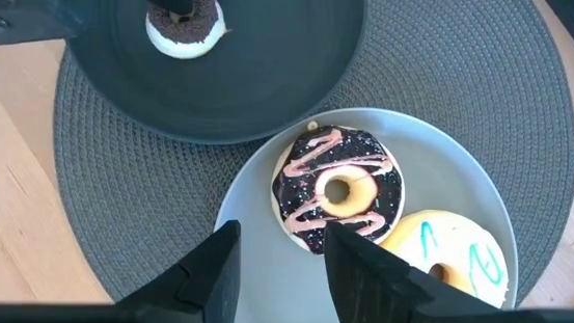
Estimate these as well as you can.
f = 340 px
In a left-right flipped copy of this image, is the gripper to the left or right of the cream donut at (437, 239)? Right.
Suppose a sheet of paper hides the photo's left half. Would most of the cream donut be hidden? No.
